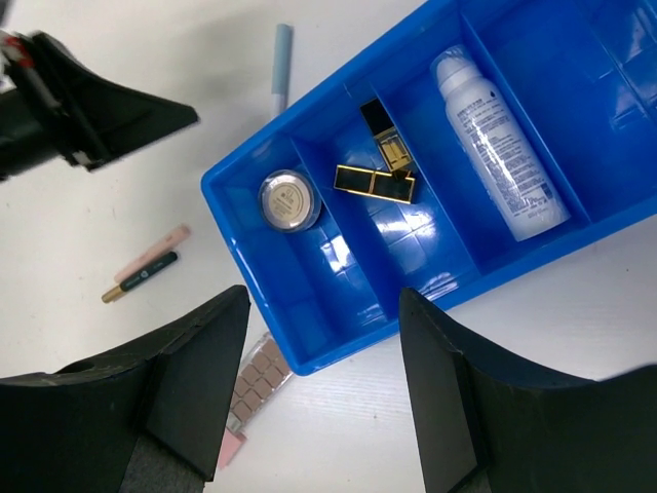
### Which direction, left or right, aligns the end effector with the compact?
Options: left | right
left

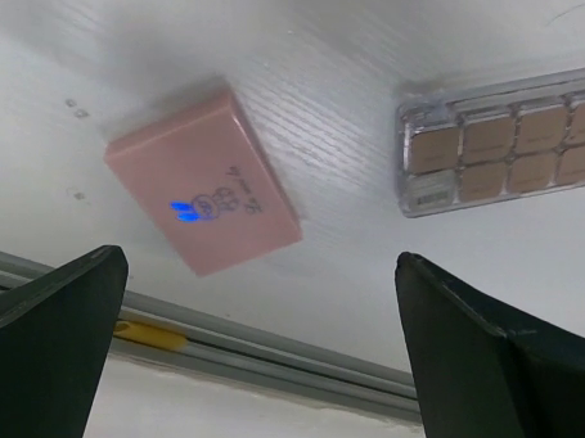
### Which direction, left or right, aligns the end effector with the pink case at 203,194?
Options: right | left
left

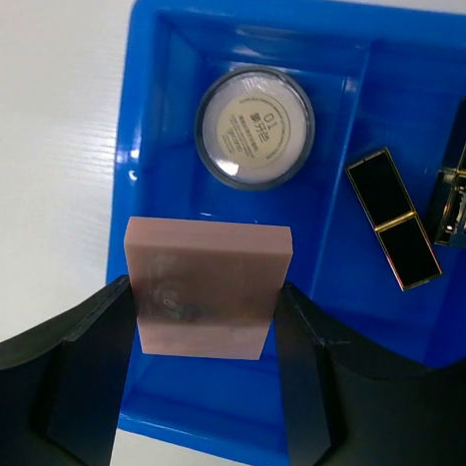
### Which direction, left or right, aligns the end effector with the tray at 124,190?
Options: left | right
left

